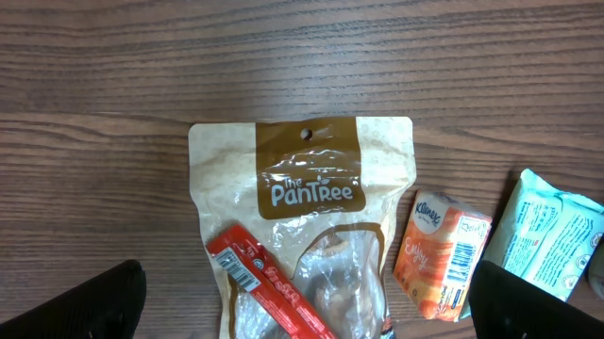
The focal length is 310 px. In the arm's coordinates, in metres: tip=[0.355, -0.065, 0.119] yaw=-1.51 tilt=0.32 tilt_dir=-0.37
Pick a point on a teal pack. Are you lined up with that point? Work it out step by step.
Teal pack: pixel (548, 232)
Where the gripper would land: (279, 195)
Gap right in the image ≈ 0.202 m
Gap up in the image ≈ -0.033 m
Image right, in the arm's axes = (cos(yaw), sin(yaw)) = (cos(-1.51), sin(-1.51)) = (0.061, -0.998)
Image up, in the arm's axes = (-sin(yaw), cos(yaw)) = (0.998, 0.061)
Move = gap right · image right + gap up · image up = 0.202 · (0.061, -0.998) + (-0.033) · (0.998, 0.061) = (-0.021, -0.204) m
Goal = tip + move = (0.355, -0.065) + (-0.021, -0.204) = (0.334, -0.269) m
Distance to move = √((-0.021)² + (-0.204)²) = 0.205 m
Lined up (within 0.02 m)? 0.205 ≥ 0.02, so no
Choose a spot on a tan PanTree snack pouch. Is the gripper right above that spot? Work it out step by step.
Tan PanTree snack pouch: pixel (305, 180)
Where the gripper would land: (279, 195)
Gap right in the image ≈ 0.018 m
Gap up in the image ≈ 0.009 m
Image right, in the arm's axes = (cos(yaw), sin(yaw)) = (cos(-1.51), sin(-1.51)) = (0.061, -0.998)
Image up, in the arm's axes = (-sin(yaw), cos(yaw)) = (0.998, 0.061)
Move = gap right · image right + gap up · image up = 0.018 · (0.061, -0.998) + 0.009 · (0.998, 0.061) = (0.010, -0.017) m
Goal = tip + move = (0.355, -0.065) + (0.010, -0.017) = (0.365, -0.082) m
Distance to move = √(0.010² + (-0.017)²) = 0.01972 m
Lined up (within 0.02 m)? 0.01972 < 0.02, so yes
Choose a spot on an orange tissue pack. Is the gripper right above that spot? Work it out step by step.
Orange tissue pack: pixel (447, 227)
Where the gripper would land: (279, 195)
Gap right in the image ≈ 0.103 m
Gap up in the image ≈ -0.017 m
Image right, in the arm's axes = (cos(yaw), sin(yaw)) = (cos(-1.51), sin(-1.51)) = (0.061, -0.998)
Image up, in the arm's axes = (-sin(yaw), cos(yaw)) = (0.998, 0.061)
Move = gap right · image right + gap up · image up = 0.103 · (0.061, -0.998) + (-0.017) · (0.998, 0.061) = (-0.011, -0.104) m
Goal = tip + move = (0.355, -0.065) + (-0.011, -0.104) = (0.344, -0.169) m
Distance to move = √((-0.011)² + (-0.104)²) = 0.105 m
Lined up (within 0.02 m)? 0.105 ≥ 0.02, so no
